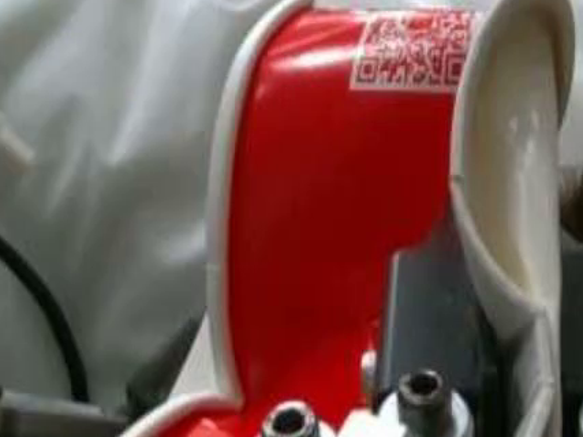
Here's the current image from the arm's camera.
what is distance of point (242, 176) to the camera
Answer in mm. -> about 156 mm
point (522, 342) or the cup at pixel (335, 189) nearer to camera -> point (522, 342)
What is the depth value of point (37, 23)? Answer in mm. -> about 319 mm
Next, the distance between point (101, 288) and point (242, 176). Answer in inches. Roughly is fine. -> about 7 in
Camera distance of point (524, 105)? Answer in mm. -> about 122 mm
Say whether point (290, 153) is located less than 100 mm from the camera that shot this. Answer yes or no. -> no
